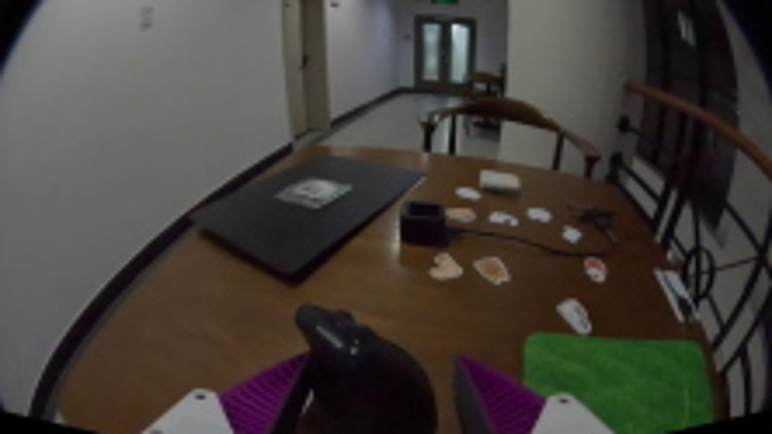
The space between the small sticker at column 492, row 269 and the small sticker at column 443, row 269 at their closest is 0.7 inches.
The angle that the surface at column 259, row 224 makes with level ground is 0 deg.
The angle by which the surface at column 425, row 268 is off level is 0 deg.
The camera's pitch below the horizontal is 30 deg.
